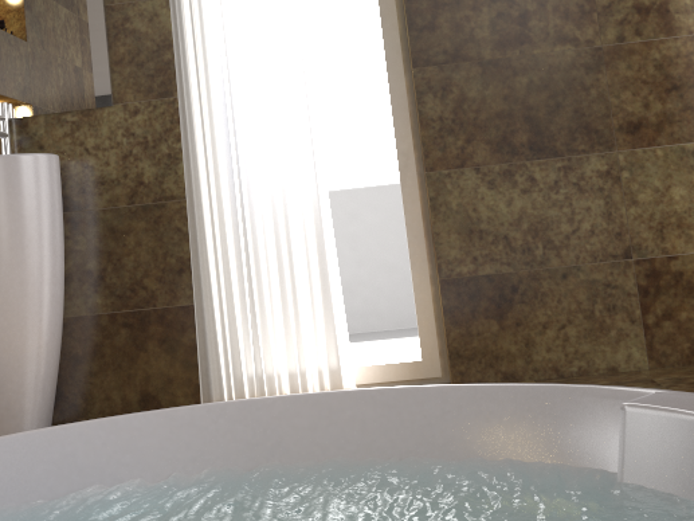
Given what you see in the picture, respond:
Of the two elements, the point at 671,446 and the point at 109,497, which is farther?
the point at 109,497

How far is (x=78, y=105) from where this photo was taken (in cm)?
398

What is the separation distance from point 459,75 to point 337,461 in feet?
5.91

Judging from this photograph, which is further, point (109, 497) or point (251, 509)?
point (109, 497)

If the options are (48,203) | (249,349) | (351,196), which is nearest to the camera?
(48,203)

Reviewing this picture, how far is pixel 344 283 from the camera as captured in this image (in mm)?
6558

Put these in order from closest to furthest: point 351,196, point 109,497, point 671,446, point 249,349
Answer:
point 671,446 → point 109,497 → point 249,349 → point 351,196

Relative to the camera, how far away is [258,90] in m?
3.93

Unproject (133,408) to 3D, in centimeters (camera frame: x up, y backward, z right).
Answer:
(-50, -402, -73)

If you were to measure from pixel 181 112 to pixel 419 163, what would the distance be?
2.78 feet

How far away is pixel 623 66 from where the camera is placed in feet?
12.8

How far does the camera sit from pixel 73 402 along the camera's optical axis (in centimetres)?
403

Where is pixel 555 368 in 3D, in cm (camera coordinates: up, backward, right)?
(-34, -396, 68)

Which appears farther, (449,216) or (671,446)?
(449,216)

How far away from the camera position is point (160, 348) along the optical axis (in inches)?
158

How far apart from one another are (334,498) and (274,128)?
197 cm

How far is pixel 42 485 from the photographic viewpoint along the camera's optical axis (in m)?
2.43

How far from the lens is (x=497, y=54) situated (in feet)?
12.9

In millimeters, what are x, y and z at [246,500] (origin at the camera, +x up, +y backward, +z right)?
(-435, -2221, -188)

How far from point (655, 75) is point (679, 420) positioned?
2130 mm

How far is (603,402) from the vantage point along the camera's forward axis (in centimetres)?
231

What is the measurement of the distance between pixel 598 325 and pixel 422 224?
2.16ft

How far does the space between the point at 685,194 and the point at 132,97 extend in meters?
1.89
